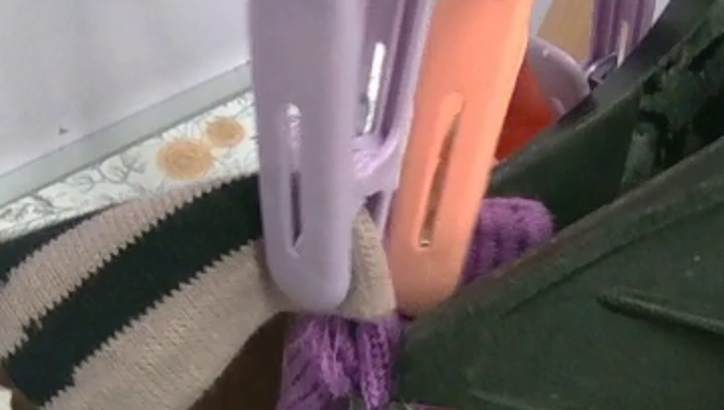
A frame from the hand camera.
1. From the viewpoint of this shot, is the point at (238,69) under 40 centimetres away? Return a boolean.
false
2. Estimate the distance from the camera to the point at (558,147). Reply in plain English.
Seen from the camera, the point at (558,147) lies at a depth of 17.7 centimetres.
3. Camera-to-purple sock located at (332,364) range? Reply in plain English.
The photo places the purple sock located at (332,364) at a depth of 13.7 centimetres.
4. Give a pixel on a purple clip, and its distance along the optical axis in cm.
(322,113), 11.1 centimetres
5. Distance between the orange clip located at (455,133) and the point at (131,380) please
Reply in plain English.
The distance separating the orange clip located at (455,133) and the point at (131,380) is roughly 6.5 centimetres.
